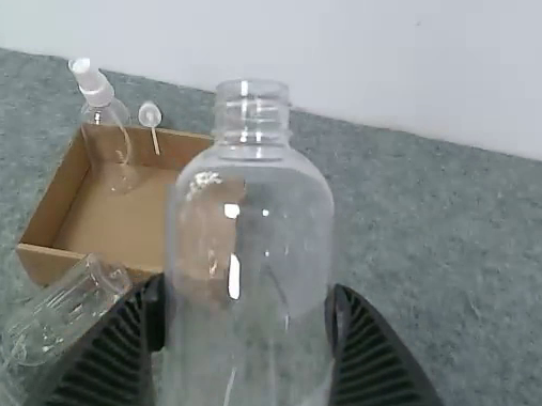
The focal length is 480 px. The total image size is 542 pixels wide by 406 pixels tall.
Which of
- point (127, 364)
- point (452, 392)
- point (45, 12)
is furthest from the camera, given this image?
point (45, 12)

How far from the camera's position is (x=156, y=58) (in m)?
0.63

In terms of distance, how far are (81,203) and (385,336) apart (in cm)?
45.7

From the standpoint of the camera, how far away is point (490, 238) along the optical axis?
53.6 centimetres

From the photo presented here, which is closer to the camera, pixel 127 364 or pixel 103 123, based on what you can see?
pixel 127 364

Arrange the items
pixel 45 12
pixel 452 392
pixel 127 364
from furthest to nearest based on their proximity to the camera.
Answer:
pixel 45 12
pixel 452 392
pixel 127 364

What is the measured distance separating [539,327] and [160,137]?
424 mm

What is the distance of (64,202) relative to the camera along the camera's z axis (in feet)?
1.58

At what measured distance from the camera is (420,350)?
0.45 metres

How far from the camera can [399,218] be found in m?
0.54

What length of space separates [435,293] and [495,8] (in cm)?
31.3

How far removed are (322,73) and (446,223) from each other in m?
0.24

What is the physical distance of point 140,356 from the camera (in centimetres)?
10.2

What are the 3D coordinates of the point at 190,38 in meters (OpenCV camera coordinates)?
(-0.099, -0.203, 0.597)

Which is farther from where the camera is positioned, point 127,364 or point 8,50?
point 8,50

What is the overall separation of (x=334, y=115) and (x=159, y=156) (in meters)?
0.25

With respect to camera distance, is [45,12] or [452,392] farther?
[45,12]

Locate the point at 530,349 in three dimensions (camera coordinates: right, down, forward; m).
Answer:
(0.250, 0.142, 0.467)

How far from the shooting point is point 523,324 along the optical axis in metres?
0.48

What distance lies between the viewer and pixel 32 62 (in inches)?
25.81

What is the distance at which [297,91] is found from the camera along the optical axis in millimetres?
631

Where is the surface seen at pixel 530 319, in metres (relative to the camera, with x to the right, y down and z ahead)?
(0.260, 0.117, 0.486)

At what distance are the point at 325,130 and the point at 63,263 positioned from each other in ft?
1.16
